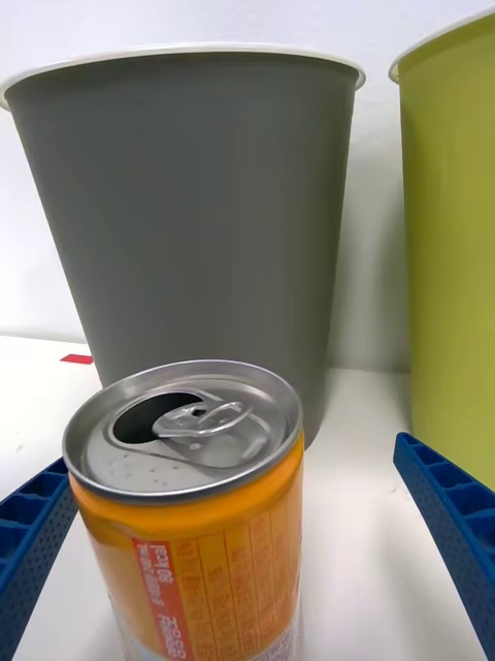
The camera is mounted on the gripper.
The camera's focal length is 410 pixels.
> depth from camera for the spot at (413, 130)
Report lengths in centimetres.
19.6
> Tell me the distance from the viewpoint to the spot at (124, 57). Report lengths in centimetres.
15.4
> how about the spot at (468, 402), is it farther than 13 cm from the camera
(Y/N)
Y
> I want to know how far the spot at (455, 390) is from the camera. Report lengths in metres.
0.215
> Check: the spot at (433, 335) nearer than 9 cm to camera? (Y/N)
N
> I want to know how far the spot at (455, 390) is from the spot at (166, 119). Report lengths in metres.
0.194
